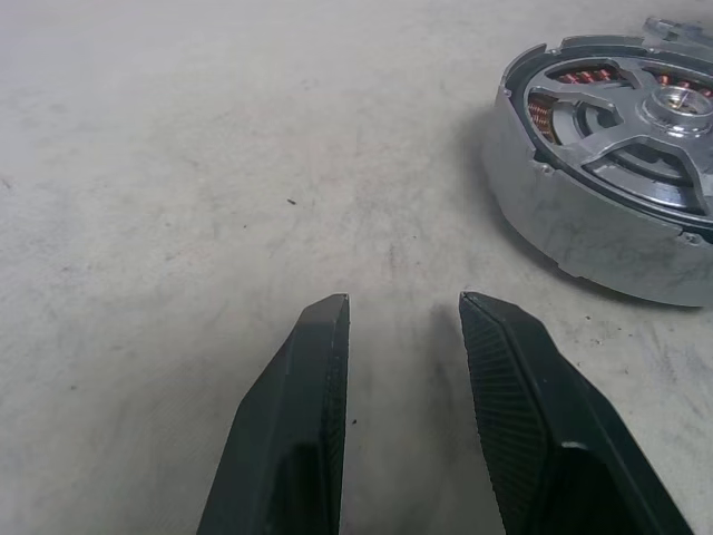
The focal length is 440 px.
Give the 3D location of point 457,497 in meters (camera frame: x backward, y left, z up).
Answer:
(-0.068, -0.015, -0.036)

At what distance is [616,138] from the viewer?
3.81 inches

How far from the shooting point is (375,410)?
79 mm

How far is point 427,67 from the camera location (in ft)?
0.52

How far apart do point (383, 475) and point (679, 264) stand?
0.07 m

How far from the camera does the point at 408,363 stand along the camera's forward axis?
8.6 cm

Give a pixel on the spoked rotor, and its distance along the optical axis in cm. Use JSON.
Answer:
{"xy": [657, 123], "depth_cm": 9.9}

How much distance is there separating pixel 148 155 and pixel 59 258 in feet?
0.13

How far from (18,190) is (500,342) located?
13.2 cm

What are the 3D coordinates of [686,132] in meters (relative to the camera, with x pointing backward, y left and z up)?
(-0.097, -0.074, 0.032)

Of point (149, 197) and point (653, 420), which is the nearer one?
point (653, 420)

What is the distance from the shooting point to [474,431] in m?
0.07

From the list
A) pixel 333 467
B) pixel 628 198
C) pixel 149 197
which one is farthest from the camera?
pixel 149 197

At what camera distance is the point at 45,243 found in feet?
0.35

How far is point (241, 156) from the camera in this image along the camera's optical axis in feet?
0.42

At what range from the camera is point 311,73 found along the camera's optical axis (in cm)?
15.6

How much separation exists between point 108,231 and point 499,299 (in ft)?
0.32
